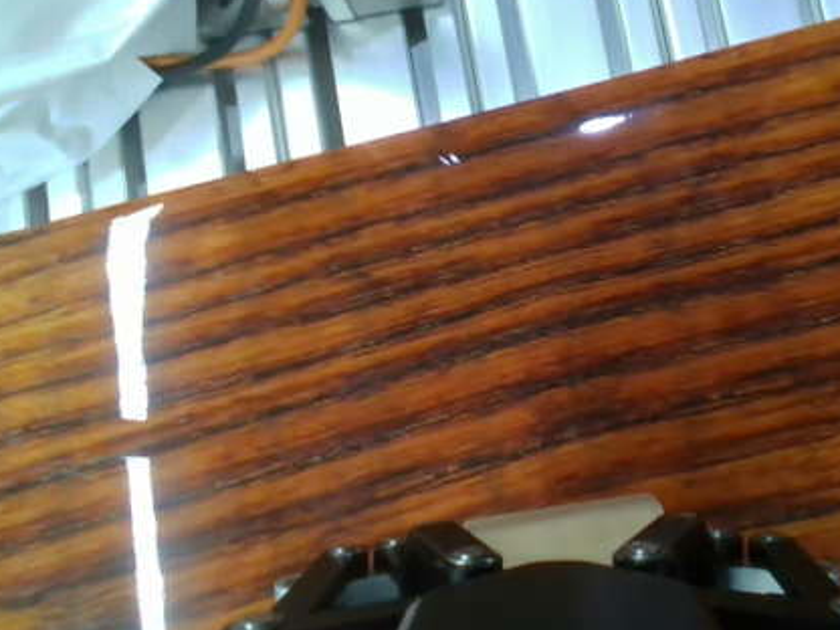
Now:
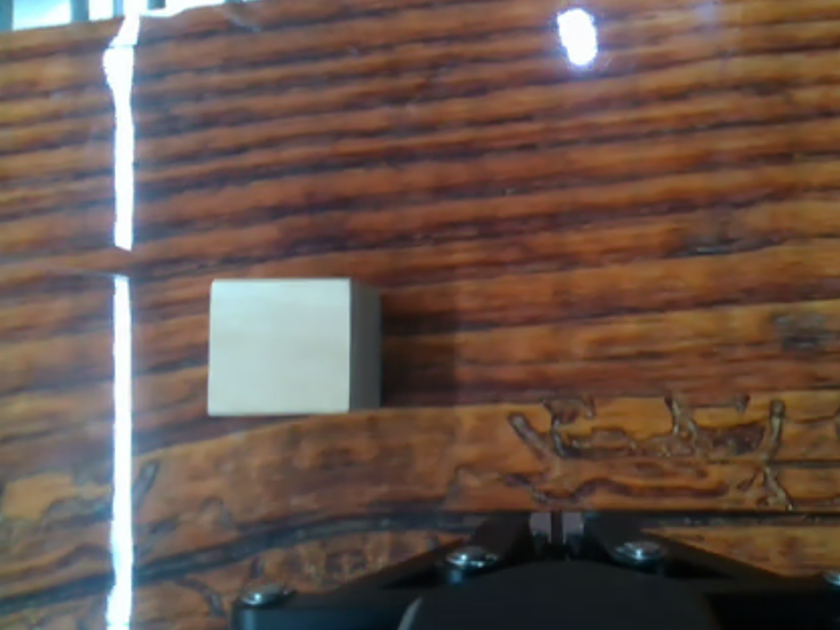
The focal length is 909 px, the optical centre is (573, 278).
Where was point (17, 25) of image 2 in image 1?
[152, 189]
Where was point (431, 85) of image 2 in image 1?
[699, 197]
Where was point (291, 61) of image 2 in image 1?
[516, 190]
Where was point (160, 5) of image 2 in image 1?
[337, 141]
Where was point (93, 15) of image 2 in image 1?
[251, 164]
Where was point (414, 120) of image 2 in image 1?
[686, 244]
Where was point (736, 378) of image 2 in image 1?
out of view
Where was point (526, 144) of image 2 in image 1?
[836, 256]
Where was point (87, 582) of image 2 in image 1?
out of view
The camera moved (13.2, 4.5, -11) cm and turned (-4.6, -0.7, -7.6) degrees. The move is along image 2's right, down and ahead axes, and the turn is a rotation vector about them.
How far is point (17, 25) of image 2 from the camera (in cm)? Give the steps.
Match in image 1: (152, 189)
Lens distortion: small
With the camera's turn undone = (152, 189) rotated by (4.6, 0.7, 7.6) degrees = (180, 61)
Shift in x = 180 - 17 = 163 px
Pixels from centre = 180 - 573 = -393 px
Depth = (focal length · move right - pixels from centre · move ahead) / shift = (909 · 13.2 - (-393) · (-11)) / 163 = (11998.8 - 4323) / 163 = 7675.8 / 163 = 47.1 cm
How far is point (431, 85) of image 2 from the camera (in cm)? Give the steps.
Match in image 1: (699, 197)
Lens distortion: small
With the camera's turn undone = (699, 197) rotated by (4.6, 0.7, 7.6) degrees = (726, 141)
Shift in x = 726 - 431 = 295 px
Pixels from centre = 726 - 573 = 153 px
Depth = (focal length · move right - pixels from centre · move ahead) / shift = (909 · 13.2 - 153 · (-11)) / 295 = (11998.8 - (-1683)) / 295 = 13681.8 / 295 = 46.4 cm
